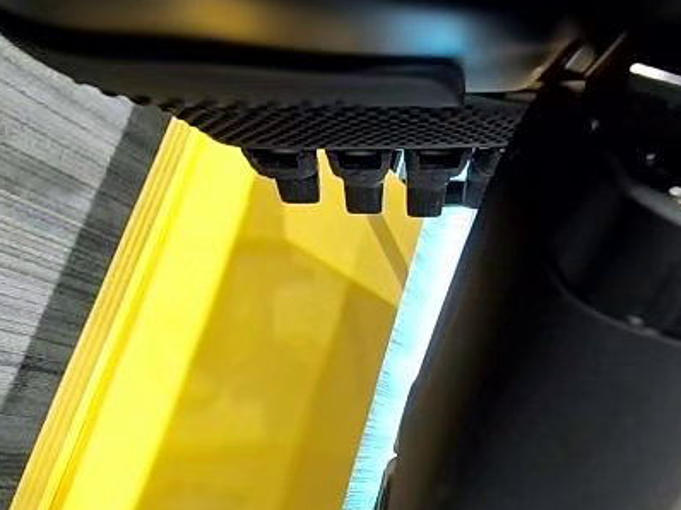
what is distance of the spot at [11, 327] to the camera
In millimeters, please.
~615 millimeters
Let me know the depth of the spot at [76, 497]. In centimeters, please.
~53.5 centimeters
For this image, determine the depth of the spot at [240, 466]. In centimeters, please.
~67.3 centimeters
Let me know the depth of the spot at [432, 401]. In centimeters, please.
~9.2 centimeters
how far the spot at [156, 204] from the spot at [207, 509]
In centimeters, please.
~36.4 centimeters
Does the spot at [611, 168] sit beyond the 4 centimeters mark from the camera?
yes
